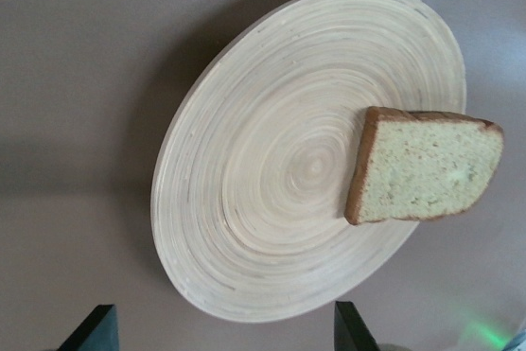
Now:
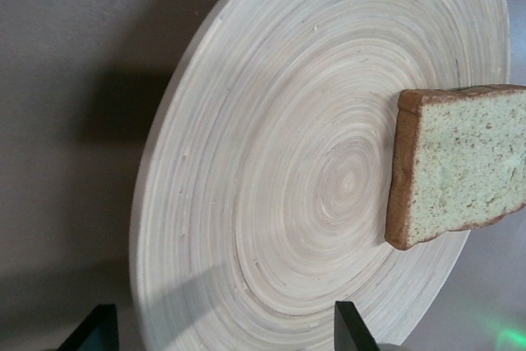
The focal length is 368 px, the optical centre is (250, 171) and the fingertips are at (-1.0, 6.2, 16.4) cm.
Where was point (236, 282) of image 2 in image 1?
[218, 218]
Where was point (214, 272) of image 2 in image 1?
[203, 206]
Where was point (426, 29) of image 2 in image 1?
[391, 65]
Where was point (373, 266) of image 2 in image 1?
[330, 232]
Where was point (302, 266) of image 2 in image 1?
[270, 219]
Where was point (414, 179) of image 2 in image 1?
[368, 174]
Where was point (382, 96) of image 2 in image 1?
[351, 109]
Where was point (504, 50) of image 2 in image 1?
[460, 87]
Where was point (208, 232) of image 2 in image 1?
[203, 181]
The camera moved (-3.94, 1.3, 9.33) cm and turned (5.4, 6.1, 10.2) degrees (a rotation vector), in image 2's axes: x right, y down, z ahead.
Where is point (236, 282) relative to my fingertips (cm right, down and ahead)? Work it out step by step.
Match in image 1: (218, 218)
Lens distortion: small
With the camera's turn undone = (218, 218) rotated by (-5.4, -6.1, -10.2) degrees = (190, 263)
Disparity in x = 190 - 236 = -46 px
Pixels from centre = 190 - 250 = -60 px
Depth = (focal length * move right - pixels from centre * move ahead) / disparity = (368 * (-3.94) - (-60) * 9.33) / (-46) = (-1449.92 - (-559.8)) / (-46) = -890.12 / (-46) = 19.4 cm
Right of the camera = (x - centre x) * depth / focal length = (236 - 250) * 19.4 / 368 = -0.7 cm
Down from the camera = (y - centre y) * depth / focal length = (282 - 171) * 19.4 / 368 = 5.9 cm
Offset = (right, down, depth) - fingertips = (-0.7, 5.9, 19.4) - (-1.0, 6.2, 16.4) = (0.3, -0.3, 3.0) cm
Would the fingertips close on that exact spot? no
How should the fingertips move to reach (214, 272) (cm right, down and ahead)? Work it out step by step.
Match in image 1: (203, 206)
Lens distortion: small
With the camera's turn undone = (203, 206) rotated by (-5.4, -6.1, -10.2) degrees = (172, 254)
Disparity in x = 172 - 214 = -42 px
Pixels from centre = 172 - 250 = -78 px
Depth = (focal length * move right - pixels from centre * move ahead) / disparity = (368 * (-3.94) - (-78) * 9.33) / (-42) = (-1449.92 - (-727.74)) / (-42) = -722.18 / (-42) = 17.2 cm
Right of the camera = (x - centre x) * depth / focal length = (214 - 250) * 17.2 / 368 = -1.7 cm
Down from the camera = (y - centre y) * depth / focal length = (272 - 171) * 17.2 / 368 = 4.7 cm
Offset = (right, down, depth) - fingertips = (-1.7, 4.7, 17.2) - (-1.0, 6.2, 16.4) = (-0.7, -1.5, 0.8) cm
Would the fingertips close on that exact spot? maybe
